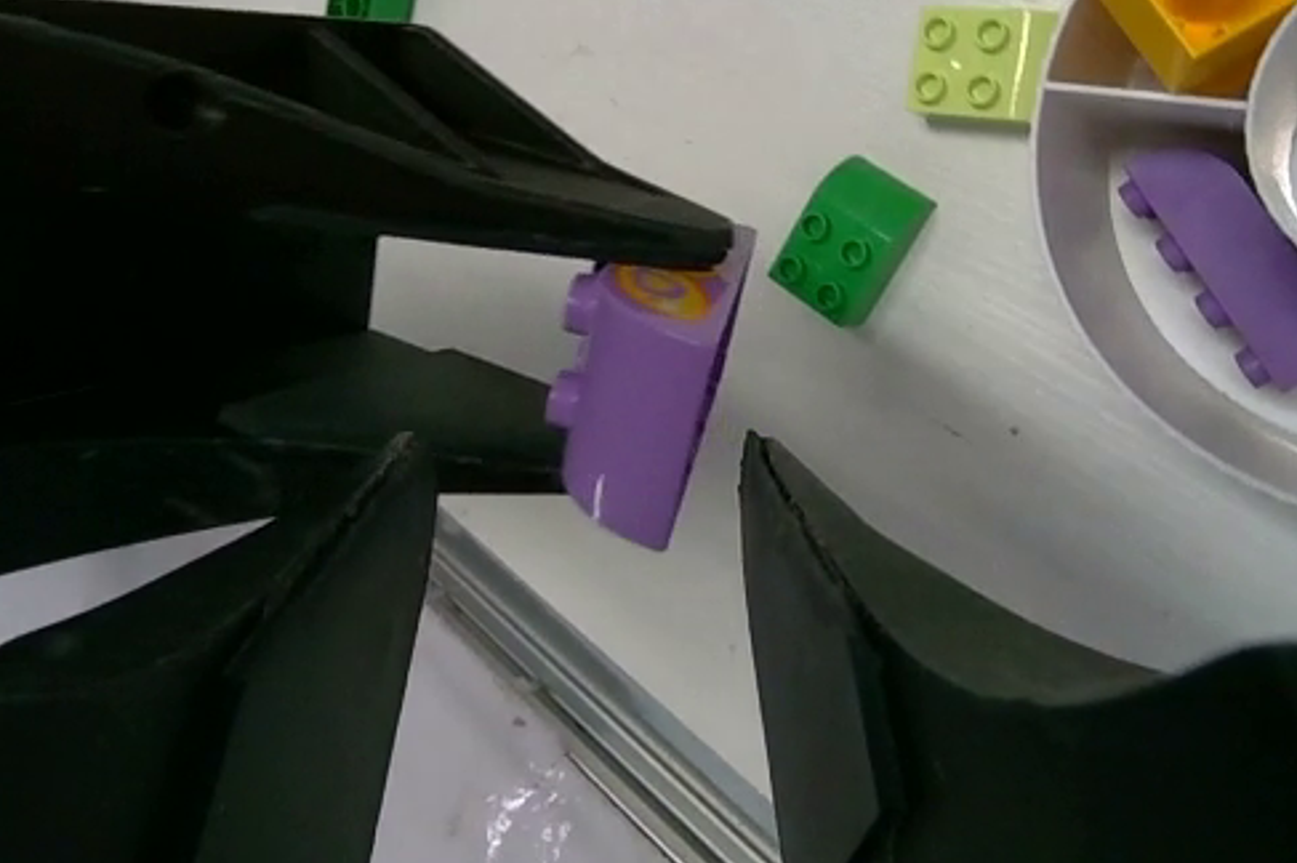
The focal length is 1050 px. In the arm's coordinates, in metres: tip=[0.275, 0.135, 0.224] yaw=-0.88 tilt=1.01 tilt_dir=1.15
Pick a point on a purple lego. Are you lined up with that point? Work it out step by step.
Purple lego: pixel (635, 398)
Going straight down, the gripper lands at: (587, 456)
Error right in the picture ≈ 0.010 m
Error up in the picture ≈ 0.009 m
Picture right, in the arm's axes = (cos(yaw), sin(yaw)) = (cos(-0.88), sin(-0.88)) = (0.637, -0.771)
Picture up, in the arm's axes = (-sin(yaw), cos(yaw)) = (0.771, 0.637)
Move = error right × picture right + error up × picture up = 0.010 × (0.637, -0.771) + 0.009 × (0.771, 0.637) = (0.013, -0.002) m
New position = tip + move = (0.275, 0.135) + (0.013, -0.002) = (0.288, 0.133) m
Distance to move = √(0.013² + (-0.002)²) = 0.013 m
Lined up (within 0.02 m)? 0.013 < 0.02, so yes
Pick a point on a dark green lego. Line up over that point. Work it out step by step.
Dark green lego: pixel (864, 217)
Going straight down, the gripper lands at: (587, 456)
Error right in the picture ≈ -0.040 m, after correcting for the viewing angle (in raw pixels, the point is right of the landing spot)
Error up in the picture ≈ 0.052 m
Picture right, in the arm's axes = (cos(yaw), sin(yaw)) = (cos(-0.88), sin(-0.88)) = (0.637, -0.771)
Picture up, in the arm's axes = (-sin(yaw), cos(yaw)) = (0.771, 0.637)
Move = error right × picture right + error up × picture up = -0.040 × (0.637, -0.771) + 0.052 × (0.771, 0.637) = (0.015, 0.064) m
New position = tip + move = (0.275, 0.135) + (0.015, 0.064) = (0.290, 0.199) m
Distance to move = √(0.015² + 0.064²) = 0.066 m
Lined up before the move (within 0.02 m)? 0.066 ≥ 0.02, so no
